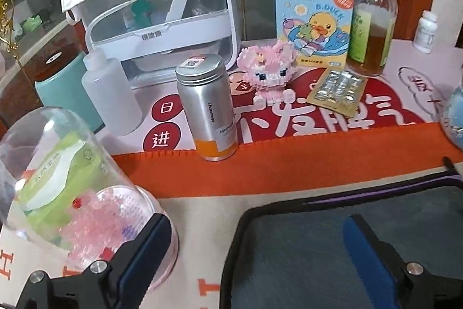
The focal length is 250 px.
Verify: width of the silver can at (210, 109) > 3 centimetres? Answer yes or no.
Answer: Yes.
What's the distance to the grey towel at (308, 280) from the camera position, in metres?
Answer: About 0.179 metres.
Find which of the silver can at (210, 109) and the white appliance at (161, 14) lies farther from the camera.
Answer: The white appliance is the farther one.
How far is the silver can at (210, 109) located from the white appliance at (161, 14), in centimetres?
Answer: Somewhere around 20.7 centimetres.
